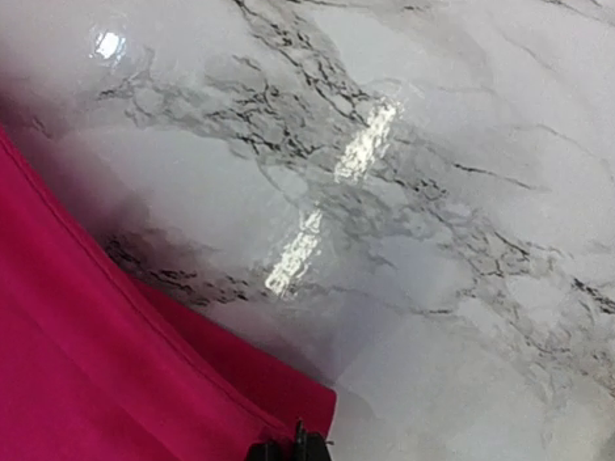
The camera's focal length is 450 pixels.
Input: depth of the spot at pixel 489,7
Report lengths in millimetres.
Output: 128
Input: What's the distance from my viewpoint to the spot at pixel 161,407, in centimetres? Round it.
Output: 13
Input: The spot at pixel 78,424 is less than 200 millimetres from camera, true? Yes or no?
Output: yes
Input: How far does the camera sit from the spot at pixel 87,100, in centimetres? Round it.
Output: 14
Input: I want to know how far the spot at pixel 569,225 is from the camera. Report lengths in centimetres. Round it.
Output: 13
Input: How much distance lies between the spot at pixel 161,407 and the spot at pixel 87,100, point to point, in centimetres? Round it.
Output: 11
